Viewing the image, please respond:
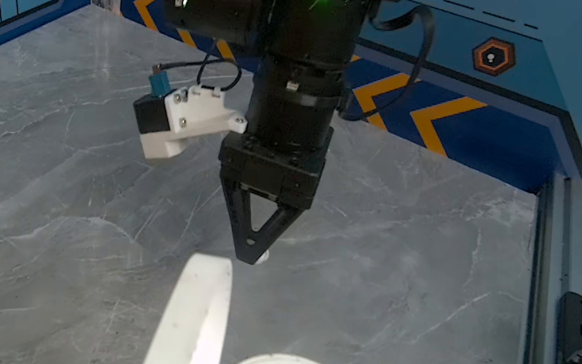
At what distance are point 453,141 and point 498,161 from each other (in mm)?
57

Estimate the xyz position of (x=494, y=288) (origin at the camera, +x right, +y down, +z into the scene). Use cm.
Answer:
(18.1, 9.5, 56.0)

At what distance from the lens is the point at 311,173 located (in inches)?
12.87

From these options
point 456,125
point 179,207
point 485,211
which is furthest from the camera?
point 456,125

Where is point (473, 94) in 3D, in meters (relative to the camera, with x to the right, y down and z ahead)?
(0.220, -0.110, 0.733)

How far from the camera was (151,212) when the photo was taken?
48.8 centimetres

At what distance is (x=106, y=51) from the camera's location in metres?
0.69

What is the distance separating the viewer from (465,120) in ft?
2.48

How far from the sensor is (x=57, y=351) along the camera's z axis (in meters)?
0.35

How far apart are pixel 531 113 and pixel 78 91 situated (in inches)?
22.71

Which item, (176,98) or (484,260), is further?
(484,260)

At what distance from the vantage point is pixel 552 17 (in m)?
0.66

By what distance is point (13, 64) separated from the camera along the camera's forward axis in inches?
23.62

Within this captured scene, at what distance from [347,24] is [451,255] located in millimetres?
329

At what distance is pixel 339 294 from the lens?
49.1cm

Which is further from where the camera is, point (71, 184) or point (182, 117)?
point (71, 184)

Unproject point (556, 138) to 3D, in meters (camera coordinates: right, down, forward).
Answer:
(0.306, -0.053, 0.730)

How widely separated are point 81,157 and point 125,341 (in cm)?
22.3

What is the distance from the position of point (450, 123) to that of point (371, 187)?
20.2 cm

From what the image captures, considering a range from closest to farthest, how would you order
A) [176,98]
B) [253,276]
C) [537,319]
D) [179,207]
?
1. [176,98]
2. [253,276]
3. [179,207]
4. [537,319]

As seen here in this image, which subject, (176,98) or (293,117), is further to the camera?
(176,98)

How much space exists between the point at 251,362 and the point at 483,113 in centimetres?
67.3

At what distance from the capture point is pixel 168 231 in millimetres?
477
